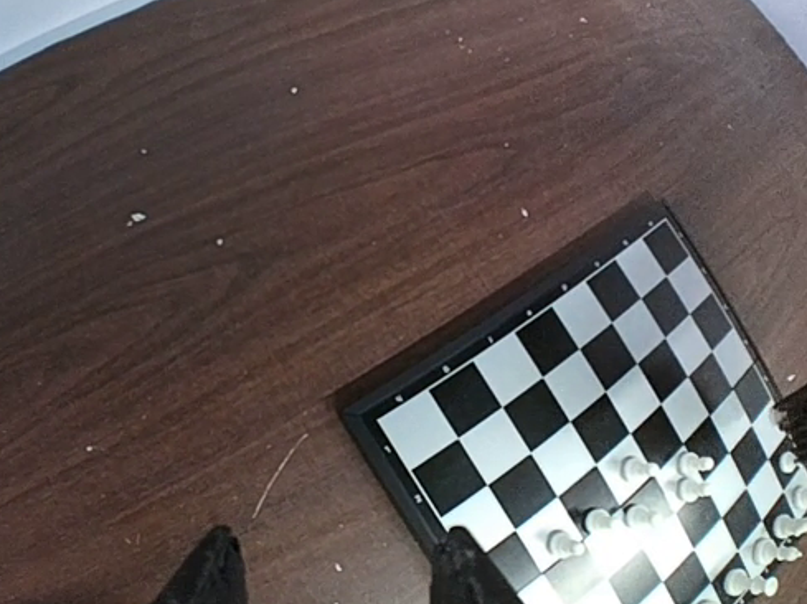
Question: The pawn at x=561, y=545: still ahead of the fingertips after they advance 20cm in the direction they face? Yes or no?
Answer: No.

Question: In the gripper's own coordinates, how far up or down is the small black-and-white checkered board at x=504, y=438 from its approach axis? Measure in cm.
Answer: 12.0cm down.

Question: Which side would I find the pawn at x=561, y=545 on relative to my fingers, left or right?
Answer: Right.

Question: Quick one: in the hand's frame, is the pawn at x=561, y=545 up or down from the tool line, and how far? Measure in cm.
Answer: 16.8cm down.

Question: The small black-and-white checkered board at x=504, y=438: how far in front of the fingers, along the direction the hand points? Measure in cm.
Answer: About 16.3cm.

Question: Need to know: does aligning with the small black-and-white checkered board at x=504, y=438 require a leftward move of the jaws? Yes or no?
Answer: No.

